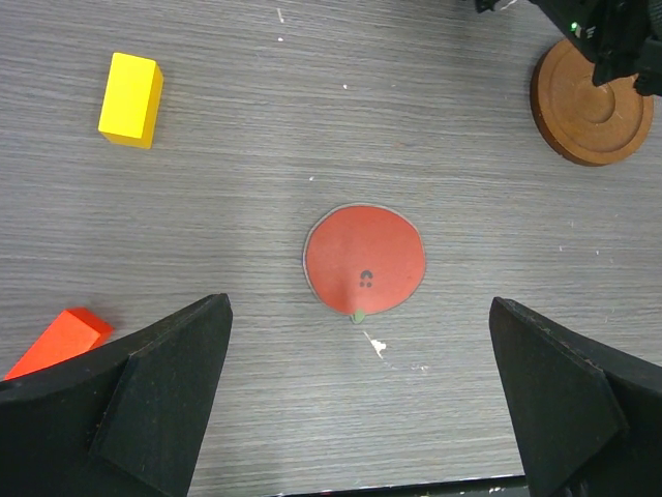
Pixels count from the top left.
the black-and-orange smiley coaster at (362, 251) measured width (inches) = 3
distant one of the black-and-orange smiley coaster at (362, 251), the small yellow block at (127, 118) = black-and-orange smiley coaster
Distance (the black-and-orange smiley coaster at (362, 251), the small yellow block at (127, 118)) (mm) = 170
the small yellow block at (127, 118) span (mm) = 54
